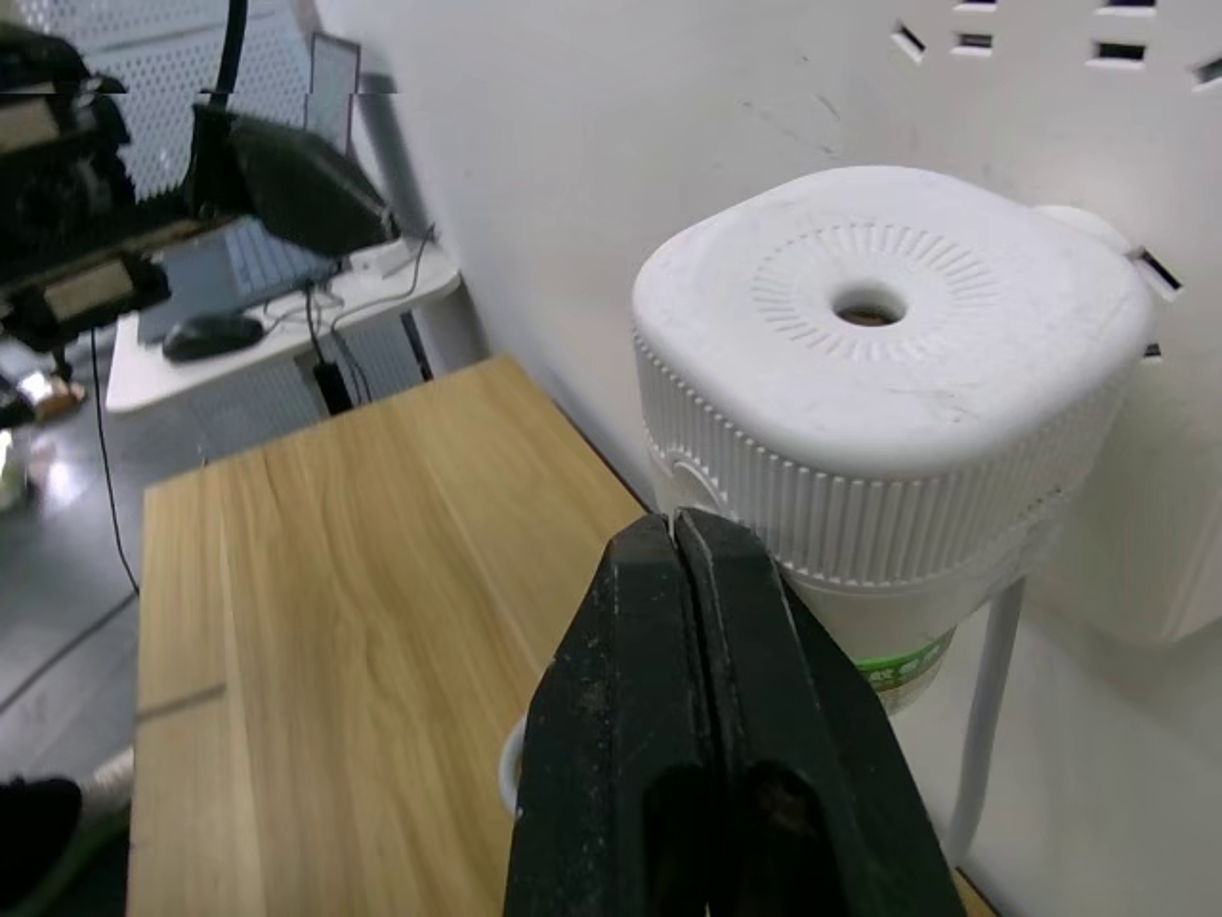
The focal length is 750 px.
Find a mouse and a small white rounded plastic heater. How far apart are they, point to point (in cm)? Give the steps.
Mouse: at (205, 335), depth ~ 82.9 cm
Small white rounded plastic heater: at (888, 358), depth ~ 8.2 cm
Difference across the image ~ 50.7 cm
Depth difference = 82.9 - 8.2 = 74.7 cm
Distance = sqrt(difference across the image**2 + depth difference**2) = sqrt(50.7**2 + 74.7**2) = 90.3 cm
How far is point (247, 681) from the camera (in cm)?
40.8
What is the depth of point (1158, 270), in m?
0.112
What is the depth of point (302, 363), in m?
0.850
